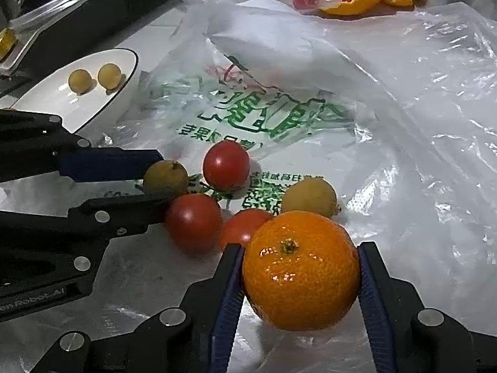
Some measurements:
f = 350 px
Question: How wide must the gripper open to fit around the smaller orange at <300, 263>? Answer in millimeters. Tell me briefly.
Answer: The width across the smaller orange at <300, 263> works out to 36 millimeters.

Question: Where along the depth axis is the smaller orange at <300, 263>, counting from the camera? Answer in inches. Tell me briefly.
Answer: The distance between the lens and the smaller orange at <300, 263> is 3.8 inches.

